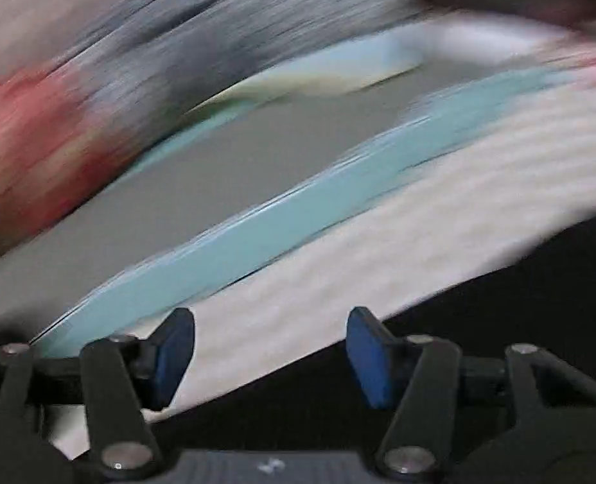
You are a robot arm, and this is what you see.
> Please compare the spot at pixel 527,381 and the spot at pixel 107,185 and say which is nearer to the camera.
the spot at pixel 527,381
> camera to the spot at pixel 429,216 distance pls
(Unit: centimetres)
38.0 centimetres
> Quick one: the spot at pixel 245,230 nearer the lens than the spot at pixel 221,134?
yes
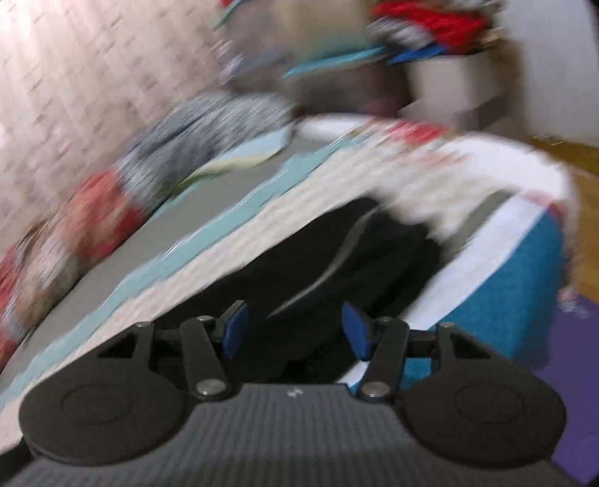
> Please compare the spot at pixel 94,64 and the spot at pixel 383,196 and say which is nearer to the camera.
the spot at pixel 383,196
> camera to the spot at pixel 443,102 distance pls
(Unit: centimetres)
45.2 centimetres
> Quick one: the spot at pixel 198,130 nearer the lens than the spot at pixel 174,58?
yes
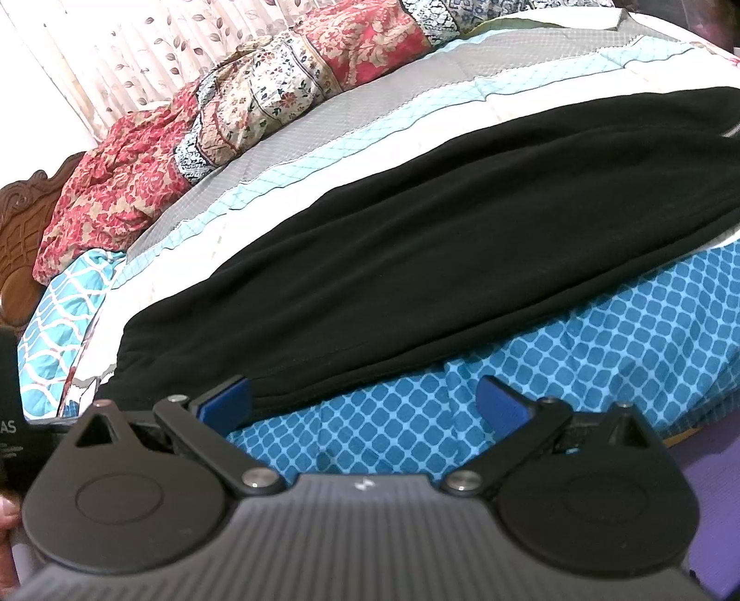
> Please compare the spot at pixel 577,354 and the spot at pixel 200,257 and say which is nearer to the camera.
the spot at pixel 577,354
> camera to the spot at pixel 323,321 distance pls
(Unit: centimetres)
27.3 centimetres
> Quick one: the spot at pixel 533,37 nearer the lens than the spot at pixel 589,407?
no
